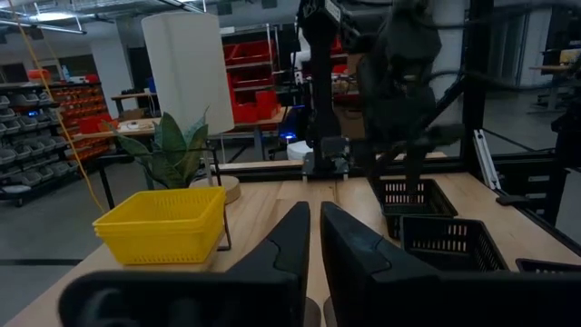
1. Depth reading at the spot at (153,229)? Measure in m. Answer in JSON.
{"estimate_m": 0.385}
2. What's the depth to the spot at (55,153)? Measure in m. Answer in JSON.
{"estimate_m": 3.674}
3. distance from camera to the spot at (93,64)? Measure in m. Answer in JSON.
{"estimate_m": 4.622}
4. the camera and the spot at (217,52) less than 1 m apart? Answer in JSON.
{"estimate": true}
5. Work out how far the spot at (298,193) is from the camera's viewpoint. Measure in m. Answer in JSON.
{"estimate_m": 0.735}
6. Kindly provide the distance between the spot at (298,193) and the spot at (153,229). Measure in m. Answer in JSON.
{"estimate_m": 0.402}
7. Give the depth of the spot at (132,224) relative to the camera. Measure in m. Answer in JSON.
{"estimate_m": 0.385}
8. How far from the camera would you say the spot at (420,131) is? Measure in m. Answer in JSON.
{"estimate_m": 0.371}
